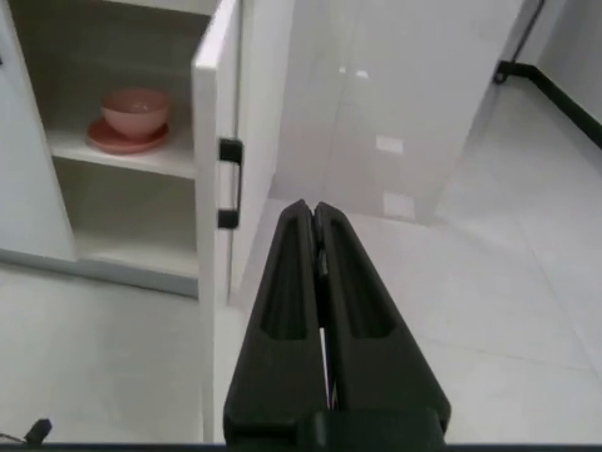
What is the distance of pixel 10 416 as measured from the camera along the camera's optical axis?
0.78 meters

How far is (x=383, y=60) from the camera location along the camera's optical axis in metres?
1.18

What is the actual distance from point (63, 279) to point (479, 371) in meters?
1.07

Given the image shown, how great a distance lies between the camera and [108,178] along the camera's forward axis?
1150 mm

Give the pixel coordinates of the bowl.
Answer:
[136, 112]

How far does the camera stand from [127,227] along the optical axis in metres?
1.03

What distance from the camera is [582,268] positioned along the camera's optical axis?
52.29 inches

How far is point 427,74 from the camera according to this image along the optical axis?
119.5 centimetres

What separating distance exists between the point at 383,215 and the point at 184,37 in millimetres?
883

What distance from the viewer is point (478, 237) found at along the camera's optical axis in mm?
1386

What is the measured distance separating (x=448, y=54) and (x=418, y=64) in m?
0.08

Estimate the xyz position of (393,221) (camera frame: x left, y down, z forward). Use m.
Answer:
(-0.308, -0.014, 1.400)

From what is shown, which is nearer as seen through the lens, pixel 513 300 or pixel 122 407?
pixel 122 407

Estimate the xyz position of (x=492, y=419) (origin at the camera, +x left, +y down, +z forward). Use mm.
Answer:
(-417, 425, 908)

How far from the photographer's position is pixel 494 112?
2169mm

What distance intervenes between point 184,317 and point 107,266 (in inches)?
9.48

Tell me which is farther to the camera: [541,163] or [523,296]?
[541,163]

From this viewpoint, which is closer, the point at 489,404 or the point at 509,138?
the point at 489,404
